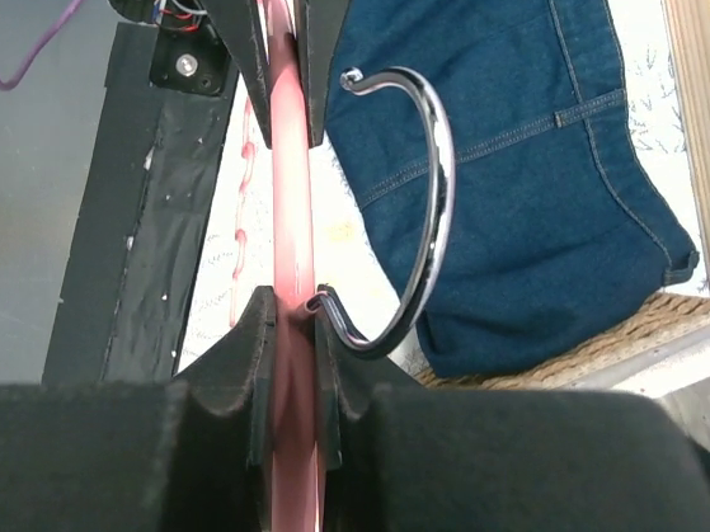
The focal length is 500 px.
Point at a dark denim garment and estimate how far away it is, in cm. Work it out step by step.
Location: (564, 234)
Edge pixels: (348, 181), (625, 91)
Size in pixels = sqrt((625 - 348)**2 + (181 - 91)**2) = 291 px
Physical size ~ 23.6 cm
Distance from the camera = focal length * physical size / size in pixels = 500 * 23.6 / 291 = 40.5 cm
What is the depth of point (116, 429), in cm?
3.2
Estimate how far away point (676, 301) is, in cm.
33.7
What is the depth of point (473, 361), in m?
0.339
